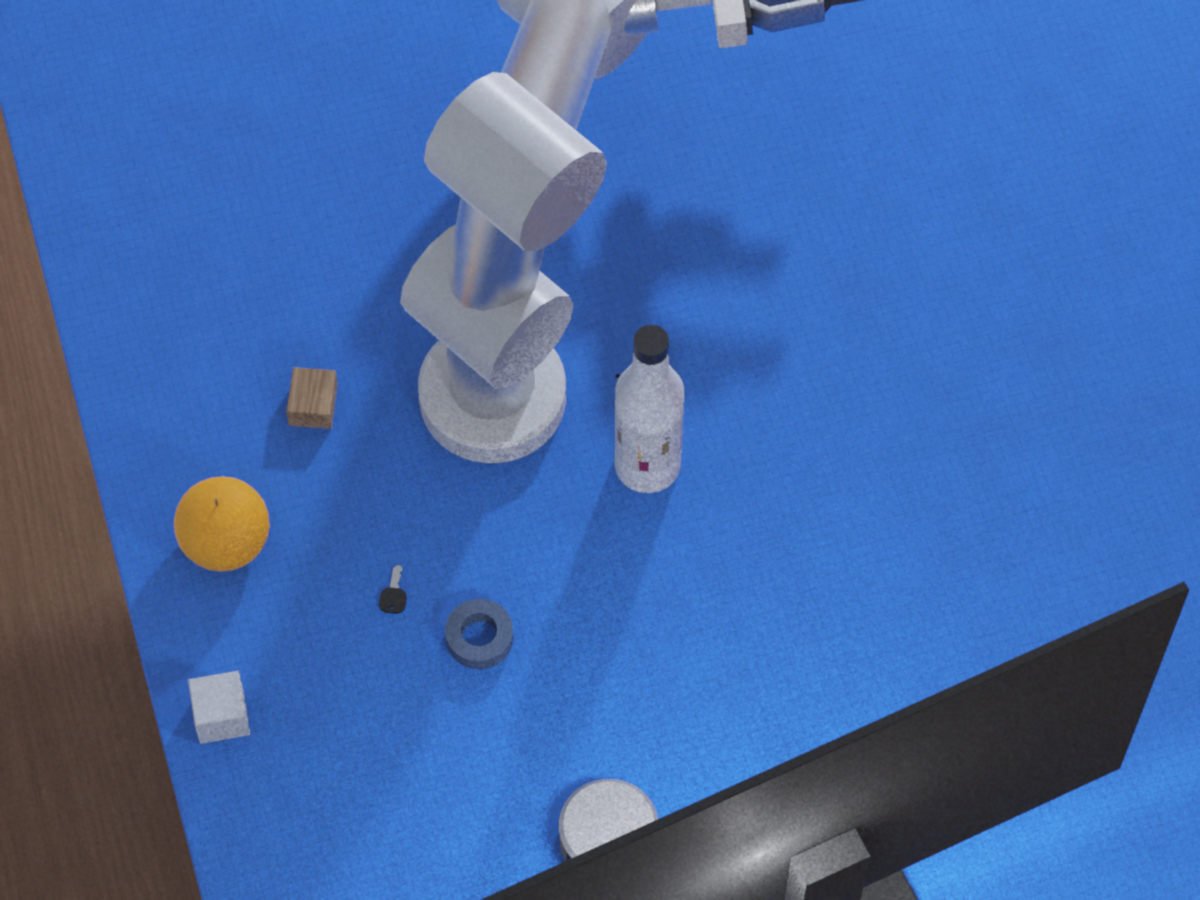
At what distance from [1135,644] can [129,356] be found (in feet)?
3.40

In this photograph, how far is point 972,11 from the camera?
3.18 metres

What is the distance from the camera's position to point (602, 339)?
3.01m

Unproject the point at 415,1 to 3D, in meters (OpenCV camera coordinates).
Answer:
(-0.180, -0.438, 3.182)

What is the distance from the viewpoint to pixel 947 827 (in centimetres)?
261.4

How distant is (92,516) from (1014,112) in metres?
1.20

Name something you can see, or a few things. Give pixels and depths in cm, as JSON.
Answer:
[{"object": "cube", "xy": [219, 707], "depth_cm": 279.8}]

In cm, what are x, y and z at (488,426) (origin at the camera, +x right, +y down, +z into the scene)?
(-10.0, -2.1, 293.1)

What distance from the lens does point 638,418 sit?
2.82 m

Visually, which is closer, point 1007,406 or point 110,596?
point 1007,406

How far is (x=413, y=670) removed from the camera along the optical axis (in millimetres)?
2861

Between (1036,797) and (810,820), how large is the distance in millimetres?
298

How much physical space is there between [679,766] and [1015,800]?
0.32 meters

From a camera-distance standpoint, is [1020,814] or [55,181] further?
[55,181]

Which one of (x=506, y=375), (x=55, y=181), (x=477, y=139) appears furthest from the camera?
(x=55, y=181)

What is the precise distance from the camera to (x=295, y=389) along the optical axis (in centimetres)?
295.6

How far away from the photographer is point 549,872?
7.482 ft

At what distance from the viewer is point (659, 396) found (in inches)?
110.15
